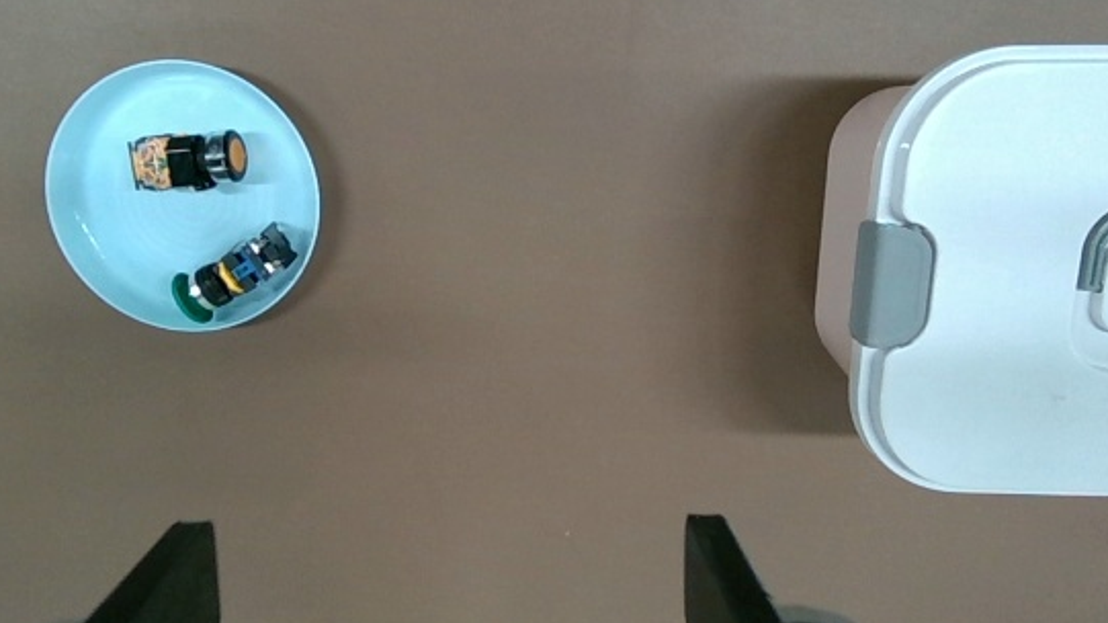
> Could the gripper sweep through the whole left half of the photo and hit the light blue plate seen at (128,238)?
yes
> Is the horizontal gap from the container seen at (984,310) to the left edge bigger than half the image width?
yes
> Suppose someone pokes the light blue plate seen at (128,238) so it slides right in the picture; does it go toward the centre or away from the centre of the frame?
toward the centre
